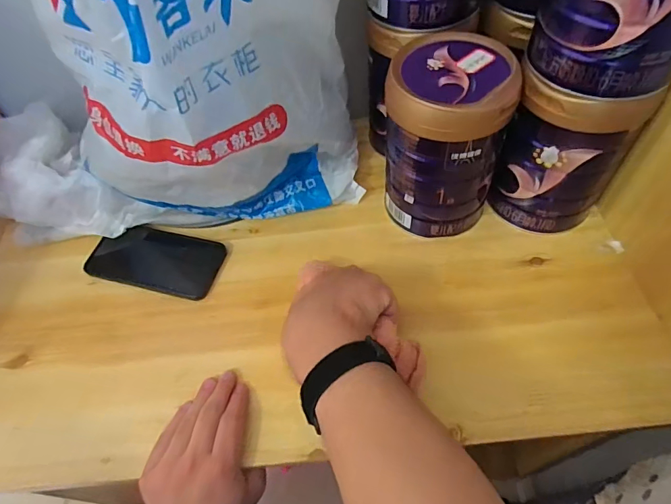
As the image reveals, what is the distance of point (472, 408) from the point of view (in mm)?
423

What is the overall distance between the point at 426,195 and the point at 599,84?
0.196 m

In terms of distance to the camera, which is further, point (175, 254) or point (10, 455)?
point (175, 254)

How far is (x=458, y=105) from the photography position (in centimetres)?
39.2

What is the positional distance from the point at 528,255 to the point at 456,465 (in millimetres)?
323

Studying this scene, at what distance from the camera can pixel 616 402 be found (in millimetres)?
414

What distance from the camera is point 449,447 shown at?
0.855 ft

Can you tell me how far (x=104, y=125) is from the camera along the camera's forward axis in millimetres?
414

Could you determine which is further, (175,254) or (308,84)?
(175,254)

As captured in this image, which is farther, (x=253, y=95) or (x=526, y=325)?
(x=526, y=325)

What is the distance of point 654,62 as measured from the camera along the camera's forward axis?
0.340 meters

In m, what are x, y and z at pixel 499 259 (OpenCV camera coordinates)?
(0.193, 0.008, 0.505)

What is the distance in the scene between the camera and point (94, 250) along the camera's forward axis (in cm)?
54.6

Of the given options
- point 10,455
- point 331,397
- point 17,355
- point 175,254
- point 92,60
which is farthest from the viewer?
point 175,254

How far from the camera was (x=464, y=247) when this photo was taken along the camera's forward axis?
0.518 meters

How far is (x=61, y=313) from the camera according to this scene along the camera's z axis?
1.682ft

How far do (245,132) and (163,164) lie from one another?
86 mm

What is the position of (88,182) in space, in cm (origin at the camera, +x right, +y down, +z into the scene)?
(-30.4, -8.5, 52.9)

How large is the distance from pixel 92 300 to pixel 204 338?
154 millimetres

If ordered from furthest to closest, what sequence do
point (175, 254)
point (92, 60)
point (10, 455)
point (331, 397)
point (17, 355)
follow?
point (175, 254) → point (17, 355) → point (10, 455) → point (92, 60) → point (331, 397)

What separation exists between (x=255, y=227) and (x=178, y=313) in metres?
0.144

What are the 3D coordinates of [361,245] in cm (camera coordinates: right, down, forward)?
(3.2, -0.8, 52.6)

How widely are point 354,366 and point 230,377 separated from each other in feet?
0.633
